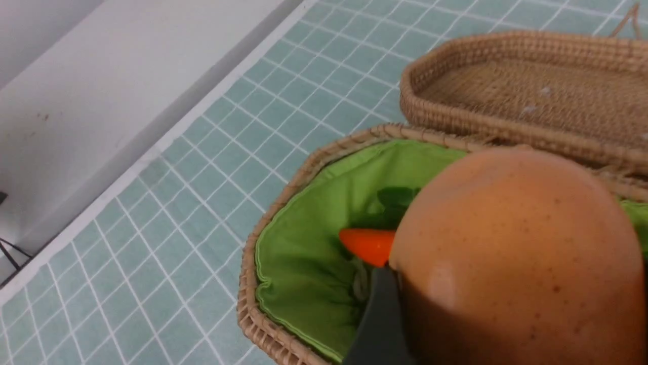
**Question:** Which is nearest the camera out of the green-lined basket at (x=247, y=284) and the surface at (x=456, y=18)? Answer in JSON.
**Answer:** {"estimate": "green-lined basket at (x=247, y=284)"}

**Question:** Between the green-lined basket at (x=247, y=284) and the surface at (x=271, y=211), what's the distance? (Unit: inches) Answer in JSON.
**Answer:** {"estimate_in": 2.0}

**Question:** I'd like to know which is nearer the camera: the surface at (x=220, y=236) or the surface at (x=350, y=201). Answer in JSON.
**Answer:** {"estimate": "surface at (x=350, y=201)"}

**Question:** How far would I have to move to get from the surface at (x=108, y=287) to the surface at (x=456, y=18) in a straight line? (Unit: inches) Answer in JSON.
**Answer:** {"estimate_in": 21.3}

**Question:** So is the surface at (x=108, y=287) further from the camera than 17 in, would you say? Answer in JSON.
**Answer:** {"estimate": true}

